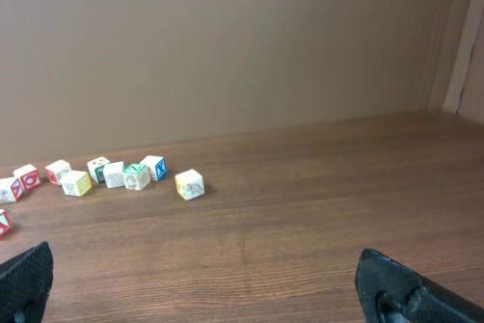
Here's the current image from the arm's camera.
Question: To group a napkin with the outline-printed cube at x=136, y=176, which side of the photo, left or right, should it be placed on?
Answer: left

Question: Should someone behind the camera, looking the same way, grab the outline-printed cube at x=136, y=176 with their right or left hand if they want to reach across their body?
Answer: right

